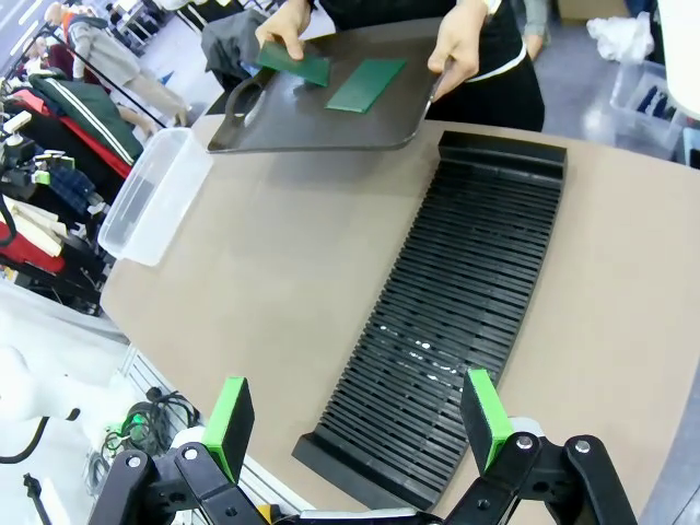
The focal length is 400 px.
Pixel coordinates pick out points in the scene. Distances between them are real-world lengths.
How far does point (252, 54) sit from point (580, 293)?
6.072 ft

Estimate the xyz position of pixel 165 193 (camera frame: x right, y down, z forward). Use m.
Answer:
(-0.399, -0.171, 0.776)

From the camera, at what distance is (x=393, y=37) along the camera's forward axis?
1.896 feet

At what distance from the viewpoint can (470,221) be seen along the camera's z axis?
1.603 feet

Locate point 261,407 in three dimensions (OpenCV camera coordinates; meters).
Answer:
(-0.133, 0.201, 0.558)

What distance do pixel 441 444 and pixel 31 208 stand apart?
6.623ft

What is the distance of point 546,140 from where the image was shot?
48.8 centimetres

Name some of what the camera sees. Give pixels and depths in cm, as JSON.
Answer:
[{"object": "dark tray", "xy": [318, 125], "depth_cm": 56.6}, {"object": "black rack", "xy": [459, 307], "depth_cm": 45.2}]

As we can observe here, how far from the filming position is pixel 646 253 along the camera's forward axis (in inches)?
14.54

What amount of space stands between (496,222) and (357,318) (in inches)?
8.82

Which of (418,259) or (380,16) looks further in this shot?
(380,16)

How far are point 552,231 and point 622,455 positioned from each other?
274 mm

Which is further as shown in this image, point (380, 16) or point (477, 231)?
point (380, 16)

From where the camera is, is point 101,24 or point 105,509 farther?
point 101,24

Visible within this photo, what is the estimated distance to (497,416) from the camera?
4.41 inches

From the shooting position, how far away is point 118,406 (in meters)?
0.855

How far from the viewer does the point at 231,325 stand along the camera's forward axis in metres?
0.651

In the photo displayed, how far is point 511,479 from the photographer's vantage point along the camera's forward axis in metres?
0.087
